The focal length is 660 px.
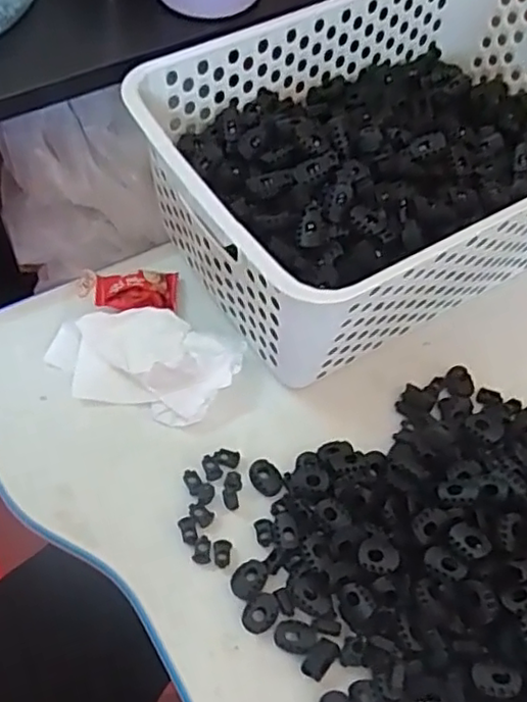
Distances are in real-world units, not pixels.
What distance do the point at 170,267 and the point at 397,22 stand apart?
0.24 meters

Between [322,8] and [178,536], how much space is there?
0.36 meters

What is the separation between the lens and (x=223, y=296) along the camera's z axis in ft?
1.43

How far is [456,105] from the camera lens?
518 millimetres

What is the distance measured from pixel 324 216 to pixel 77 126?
0.20 m

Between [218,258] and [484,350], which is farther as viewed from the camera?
[484,350]

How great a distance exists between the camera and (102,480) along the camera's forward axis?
1.251 ft

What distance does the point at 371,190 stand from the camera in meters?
0.41

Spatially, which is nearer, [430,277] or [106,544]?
[106,544]

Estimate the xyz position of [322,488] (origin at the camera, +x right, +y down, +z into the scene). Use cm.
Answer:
(3.3, 8.0, 37.2)

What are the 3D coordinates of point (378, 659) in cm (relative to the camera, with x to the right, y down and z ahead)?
(5.9, 15.9, 32.4)

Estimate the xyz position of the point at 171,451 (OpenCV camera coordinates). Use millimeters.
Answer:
(-58, 63, 395)

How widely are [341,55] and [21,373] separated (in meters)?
0.32

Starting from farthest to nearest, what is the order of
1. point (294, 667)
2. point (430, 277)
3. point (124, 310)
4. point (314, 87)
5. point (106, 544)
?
point (314, 87)
point (124, 310)
point (430, 277)
point (106, 544)
point (294, 667)

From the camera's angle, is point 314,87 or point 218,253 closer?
point 218,253

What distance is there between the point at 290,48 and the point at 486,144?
15.4cm

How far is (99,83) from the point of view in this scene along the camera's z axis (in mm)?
454

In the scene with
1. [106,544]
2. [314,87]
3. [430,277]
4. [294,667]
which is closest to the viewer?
[294,667]

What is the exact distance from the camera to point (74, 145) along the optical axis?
19.40 inches

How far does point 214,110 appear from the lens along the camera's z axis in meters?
0.47

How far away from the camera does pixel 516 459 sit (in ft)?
1.26

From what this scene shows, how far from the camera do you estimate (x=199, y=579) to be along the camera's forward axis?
13.82 inches

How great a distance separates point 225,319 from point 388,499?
170 mm
